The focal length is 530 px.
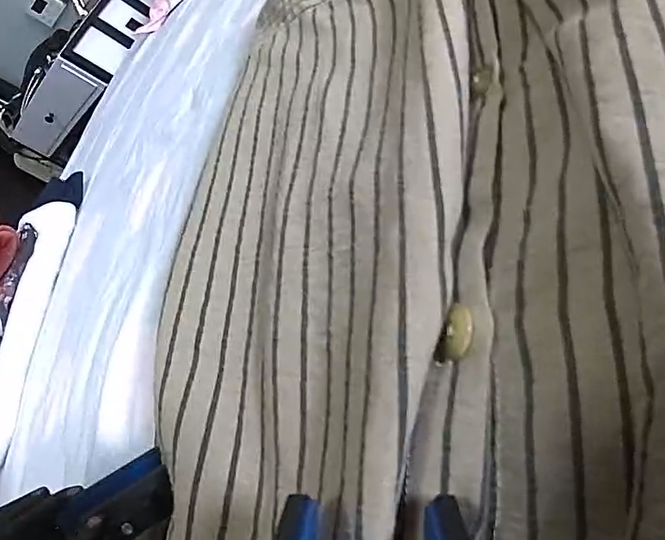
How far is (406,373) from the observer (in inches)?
4.80

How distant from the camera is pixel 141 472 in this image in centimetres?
18.0

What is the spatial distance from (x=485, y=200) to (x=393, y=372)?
60mm

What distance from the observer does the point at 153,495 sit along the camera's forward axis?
168 millimetres

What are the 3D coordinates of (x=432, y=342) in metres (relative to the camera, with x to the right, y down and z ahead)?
(0.024, 0.017, 0.125)

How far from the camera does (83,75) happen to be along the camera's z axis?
1213mm

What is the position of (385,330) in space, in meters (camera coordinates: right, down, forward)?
(0.013, 0.015, 0.129)

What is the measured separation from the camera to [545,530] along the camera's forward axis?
9.9cm

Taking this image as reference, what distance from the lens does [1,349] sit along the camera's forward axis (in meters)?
0.477

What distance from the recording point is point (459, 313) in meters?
0.132

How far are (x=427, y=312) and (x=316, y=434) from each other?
4.8 centimetres

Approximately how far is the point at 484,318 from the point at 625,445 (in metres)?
0.049

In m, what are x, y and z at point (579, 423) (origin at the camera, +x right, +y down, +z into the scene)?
(0.054, 0.032, 0.103)

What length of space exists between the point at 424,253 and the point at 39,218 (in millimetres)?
567

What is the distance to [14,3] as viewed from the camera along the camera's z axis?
1463mm

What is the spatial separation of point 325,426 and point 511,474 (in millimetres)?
54

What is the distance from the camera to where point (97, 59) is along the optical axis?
1.240 metres

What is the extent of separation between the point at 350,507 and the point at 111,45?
4.830 feet
